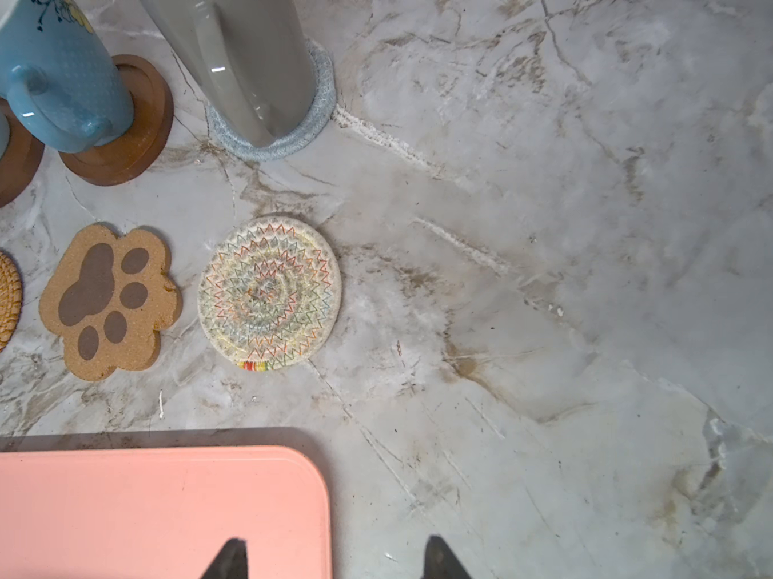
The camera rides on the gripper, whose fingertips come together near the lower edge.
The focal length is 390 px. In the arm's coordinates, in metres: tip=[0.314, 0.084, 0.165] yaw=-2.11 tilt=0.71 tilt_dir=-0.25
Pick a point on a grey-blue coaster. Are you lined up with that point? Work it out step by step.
Grey-blue coaster: pixel (316, 119)
Spot straight below the gripper: (393, 482)
Offset right in the image ≈ -0.049 m
Offset up in the image ≈ 0.238 m
Image right, in the arm's axes = (cos(yaw), sin(yaw)) = (cos(-2.11), sin(-2.11)) = (-0.513, -0.858)
Image up, in the arm's axes = (-sin(yaw), cos(yaw)) = (0.858, -0.513)
Move = offset right * image right + offset up * image up = -0.049 * (-0.513, -0.858) + 0.238 * (0.858, -0.513) = (0.229, -0.080) m
Target = tip + move = (0.314, 0.084) + (0.229, -0.080) = (0.543, 0.004) m
Distance to move = sqrt(0.229^2 + (-0.080)^2) = 0.243 m
Lined up (within 0.02 m)? 0.243 >= 0.02, so no
